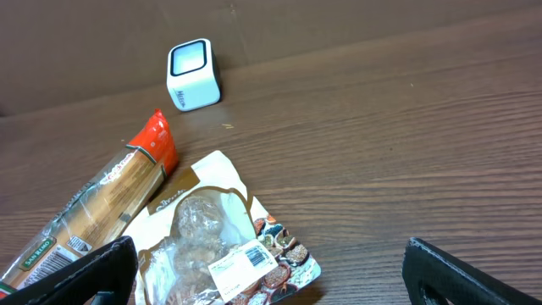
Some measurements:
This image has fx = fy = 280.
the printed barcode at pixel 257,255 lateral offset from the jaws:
1.0 cm to the left
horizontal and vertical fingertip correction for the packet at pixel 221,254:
4.2 cm to the left and 11.0 cm down
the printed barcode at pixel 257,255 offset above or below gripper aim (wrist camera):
10.0 cm down
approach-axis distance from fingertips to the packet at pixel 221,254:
10.8 cm
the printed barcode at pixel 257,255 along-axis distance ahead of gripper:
9.8 cm
